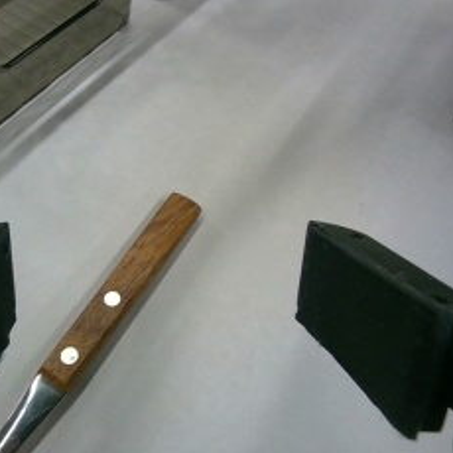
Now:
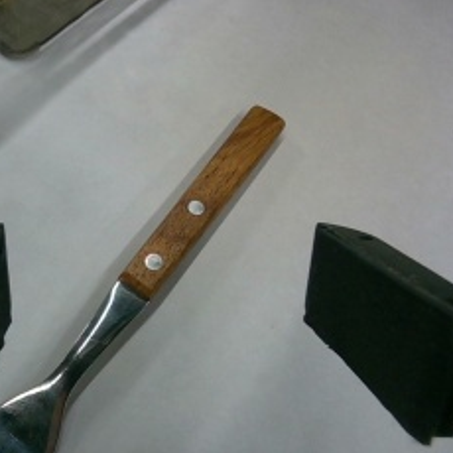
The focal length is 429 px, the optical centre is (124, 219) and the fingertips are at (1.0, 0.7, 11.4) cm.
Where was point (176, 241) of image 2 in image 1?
[92, 333]
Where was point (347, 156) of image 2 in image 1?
[262, 235]
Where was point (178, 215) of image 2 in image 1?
[95, 308]
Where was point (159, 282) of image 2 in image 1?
[75, 374]
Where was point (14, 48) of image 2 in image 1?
out of view
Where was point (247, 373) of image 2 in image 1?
out of view
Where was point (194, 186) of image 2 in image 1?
[112, 276]
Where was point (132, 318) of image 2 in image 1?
[50, 410]
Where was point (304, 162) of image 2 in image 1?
[222, 243]
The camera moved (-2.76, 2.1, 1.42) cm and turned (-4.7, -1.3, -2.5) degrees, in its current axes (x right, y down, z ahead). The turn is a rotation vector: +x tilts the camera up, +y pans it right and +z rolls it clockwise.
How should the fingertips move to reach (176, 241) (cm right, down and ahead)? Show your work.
Match in image 1: (92, 333)
Lens distortion: small
Corrected for the turn = (92, 333) rotated by (4.7, 1.3, 2.5) degrees = (98, 295)
Shift in x = 98 - 176 = -78 px
Pixels from centre = 98 - 124 = -26 px
Depth = (focal length × move right - pixels from centre × move ahead) / shift = (429 × (-2.76) - (-26) × 1.42) / (-78) = (-1184.04 - (-36.92)) / (-78) = -1147.12 / (-78) = 14.7 cm
Right of the camera = (x - centre x) × depth / focal length = (176 - 124) × 14.7 / 429 = 1.8 cm
Down from the camera = (y - centre y) × depth / focal length = (241 - 219) × 14.7 / 429 = 0.8 cm
Offset = (right, down, depth) - fingertips = (1.8, 0.8, 14.7) - (1.0, 0.7, 11.4) = (0.8, 0.1, 3.3) cm
If I closed now, would that point be between the fingertips? no
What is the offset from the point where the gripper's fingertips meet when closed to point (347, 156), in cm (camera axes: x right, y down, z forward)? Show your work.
Match in image 1: (262, 235)
Lens distortion: small
Corrected for the turn = (262, 235) rotated by (4.7, 1.3, 2.5) degrees = (273, 206)
Shift in x = 273 - 347 = -74 px
Pixels from centre = 273 - 124 = 149 px
Depth = (focal length × move right - pixels from centre × move ahead) / shift = (429 × (-2.76) - 149 × 1.42) / (-74) = (-1184.04 - 211.58) / (-74) = -1395.62 / (-74) = 18.9 cm
Right of the camera = (x - centre x) × depth / focal length = (347 - 124) × 18.9 / 429 = 9.8 cm
Down from the camera = (y - centre y) × depth / focal length = (156 - 219) × 18.9 / 429 = -2.8 cm
Offset = (right, down, depth) - fingertips = (9.8, -2.8, 18.9) - (1.0, 0.7, 11.4) = (8.8, -3.5, 7.5) cm
If I closed now, would that point be between the fingertips? no
